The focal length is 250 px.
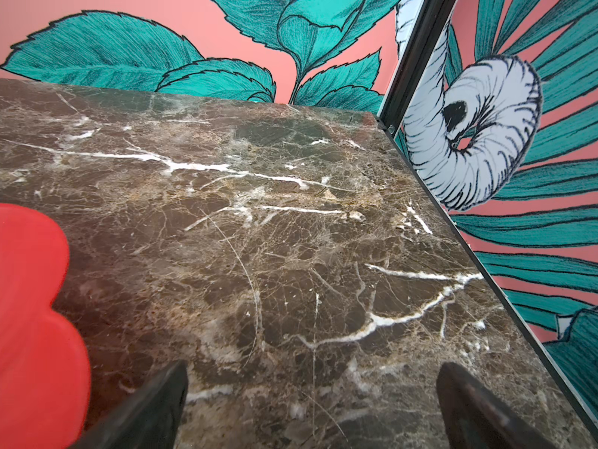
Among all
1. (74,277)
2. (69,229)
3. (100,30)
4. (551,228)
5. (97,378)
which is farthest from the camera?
(100,30)

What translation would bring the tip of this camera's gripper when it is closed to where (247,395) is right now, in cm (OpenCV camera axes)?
(-3.3, 4.1, 5.4)

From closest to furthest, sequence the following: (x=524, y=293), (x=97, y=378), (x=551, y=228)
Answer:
(x=97, y=378)
(x=551, y=228)
(x=524, y=293)

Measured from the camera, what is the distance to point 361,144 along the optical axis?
0.341 metres

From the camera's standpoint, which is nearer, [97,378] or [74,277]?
[97,378]

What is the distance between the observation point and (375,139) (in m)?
0.355

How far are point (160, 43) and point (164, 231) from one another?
0.261m

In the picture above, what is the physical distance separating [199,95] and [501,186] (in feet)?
1.344

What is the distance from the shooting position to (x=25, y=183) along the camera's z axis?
219 mm

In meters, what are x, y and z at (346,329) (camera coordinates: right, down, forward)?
(0.035, 0.071, 0.180)

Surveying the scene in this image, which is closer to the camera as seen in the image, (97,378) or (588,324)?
(97,378)

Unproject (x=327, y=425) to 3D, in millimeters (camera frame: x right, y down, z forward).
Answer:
(17, 109, 142)

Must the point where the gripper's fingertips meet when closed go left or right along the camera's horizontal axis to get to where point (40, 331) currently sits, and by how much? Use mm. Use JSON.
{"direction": "left", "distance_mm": 114}

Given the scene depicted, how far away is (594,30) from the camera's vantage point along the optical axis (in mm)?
195

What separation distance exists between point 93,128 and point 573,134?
1.511 feet

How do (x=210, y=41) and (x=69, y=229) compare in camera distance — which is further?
(x=210, y=41)

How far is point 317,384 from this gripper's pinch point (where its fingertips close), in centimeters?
7.5

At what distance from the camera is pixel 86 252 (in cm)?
18.8

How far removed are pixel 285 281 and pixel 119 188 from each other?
0.168 metres

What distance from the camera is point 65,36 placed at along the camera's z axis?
313mm

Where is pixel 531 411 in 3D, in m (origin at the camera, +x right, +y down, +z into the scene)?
(0.158, 0.119, 0.160)

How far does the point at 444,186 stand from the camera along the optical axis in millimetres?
346

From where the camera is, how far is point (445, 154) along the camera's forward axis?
0.343 m

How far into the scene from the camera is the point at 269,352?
0.536 ft

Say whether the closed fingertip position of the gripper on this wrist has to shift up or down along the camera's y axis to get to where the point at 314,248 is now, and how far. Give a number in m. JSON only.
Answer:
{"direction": "up", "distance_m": 0.032}

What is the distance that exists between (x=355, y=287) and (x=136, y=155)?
0.243 meters

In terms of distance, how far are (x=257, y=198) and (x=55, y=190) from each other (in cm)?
16.4
